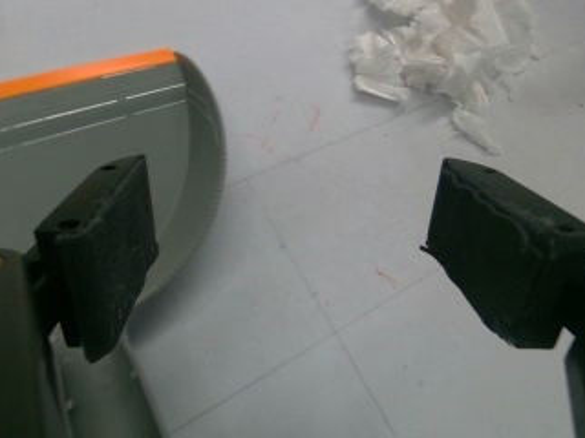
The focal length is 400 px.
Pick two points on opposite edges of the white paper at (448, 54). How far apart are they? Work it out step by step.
Actual size ≈ 10.1 cm
Endpoints: (382, 30), (511, 78)
Size in the image = √((511 - 382)² + (78 - 30)²) = 138 px
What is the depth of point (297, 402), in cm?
17.3
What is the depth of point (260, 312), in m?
0.186
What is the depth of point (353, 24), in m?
0.278
